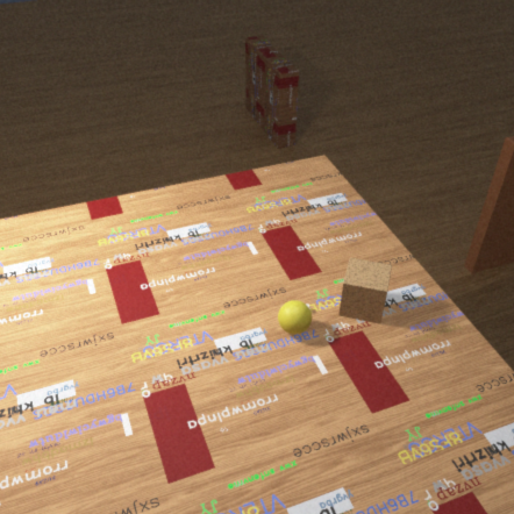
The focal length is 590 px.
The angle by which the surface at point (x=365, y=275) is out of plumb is 90°.
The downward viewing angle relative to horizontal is 41°.
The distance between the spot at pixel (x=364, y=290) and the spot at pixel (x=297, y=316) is 4.8 inches.
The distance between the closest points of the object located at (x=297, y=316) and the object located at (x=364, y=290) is 2.2 inches.
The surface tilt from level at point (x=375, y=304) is 90°.
